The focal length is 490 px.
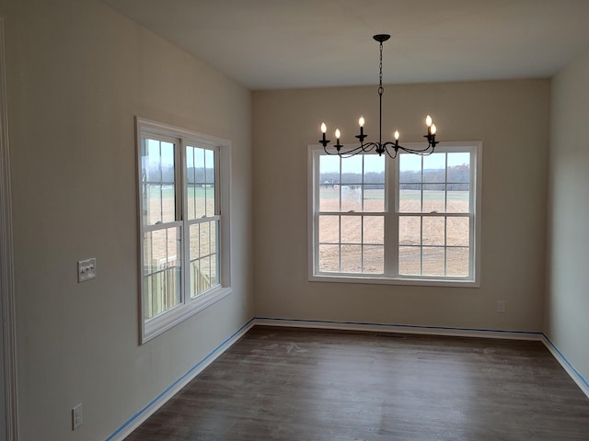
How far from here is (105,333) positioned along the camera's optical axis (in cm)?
291

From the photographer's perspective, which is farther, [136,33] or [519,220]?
[519,220]

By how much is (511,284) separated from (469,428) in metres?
2.26

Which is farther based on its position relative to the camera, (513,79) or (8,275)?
(513,79)

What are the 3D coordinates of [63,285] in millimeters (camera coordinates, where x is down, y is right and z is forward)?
(339, -1205, 2545)

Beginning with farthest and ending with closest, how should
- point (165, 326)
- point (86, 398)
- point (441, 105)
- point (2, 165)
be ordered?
1. point (441, 105)
2. point (165, 326)
3. point (86, 398)
4. point (2, 165)

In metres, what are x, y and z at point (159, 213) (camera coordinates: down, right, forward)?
(-0.05, -1.01, 3.66)

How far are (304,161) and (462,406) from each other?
296 cm

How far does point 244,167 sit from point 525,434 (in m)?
3.50

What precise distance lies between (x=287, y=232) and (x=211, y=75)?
195 cm

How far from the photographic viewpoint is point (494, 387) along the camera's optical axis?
12.5 feet

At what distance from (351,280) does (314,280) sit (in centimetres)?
41

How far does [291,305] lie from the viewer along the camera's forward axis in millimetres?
5531

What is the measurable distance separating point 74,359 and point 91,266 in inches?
20.0

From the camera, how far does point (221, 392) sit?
372cm

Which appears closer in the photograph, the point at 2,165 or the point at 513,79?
the point at 2,165

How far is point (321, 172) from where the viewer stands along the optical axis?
17.9 feet

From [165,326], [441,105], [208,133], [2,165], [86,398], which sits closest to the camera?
[2,165]

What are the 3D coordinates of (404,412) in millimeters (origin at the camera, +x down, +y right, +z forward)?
(1338, 767, 3395)

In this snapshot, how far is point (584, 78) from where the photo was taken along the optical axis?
12.7 ft

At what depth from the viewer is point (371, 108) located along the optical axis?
205 inches

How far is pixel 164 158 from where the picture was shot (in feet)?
12.2

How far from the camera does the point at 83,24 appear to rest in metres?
2.67
